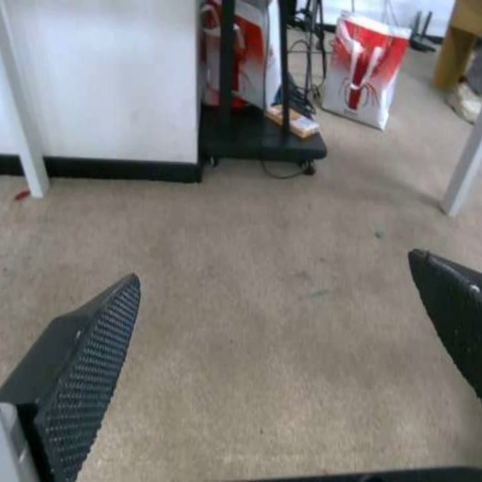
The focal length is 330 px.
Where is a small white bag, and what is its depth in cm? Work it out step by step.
Location: (365, 69)
Edge pixels: (329, 61), (396, 79)
Size in pixels = √((396 − 329)² + (79 − 61)²) = 69 px
Actual size ≈ 28.0 cm
Depth = focal length × actual size / size in pixels = 330 × 28.0 / 69 = 133.9 cm
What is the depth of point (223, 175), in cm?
101.8
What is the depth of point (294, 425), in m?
0.527
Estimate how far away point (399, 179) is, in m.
1.130
